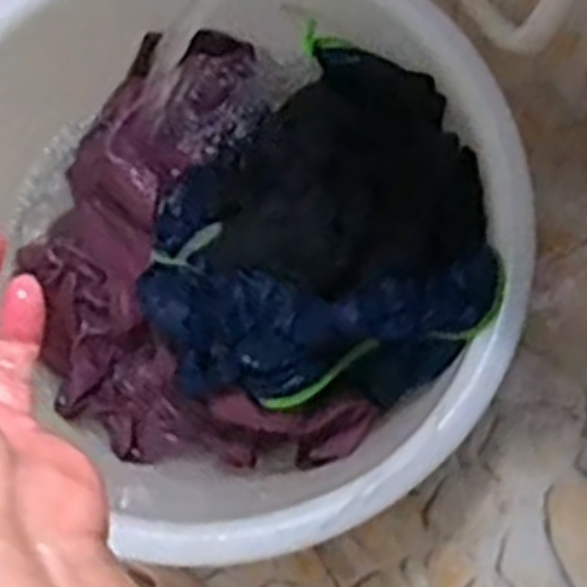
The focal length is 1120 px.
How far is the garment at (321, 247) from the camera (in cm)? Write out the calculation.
Endpoints: (316, 38), (316, 396)
Real size ≈ 20.8 cm
Size in the image = 396 - 38 = 358 px
Depth = focal length × real size / size in the image = 1120 × 20.8 / 358 = 65.1 cm
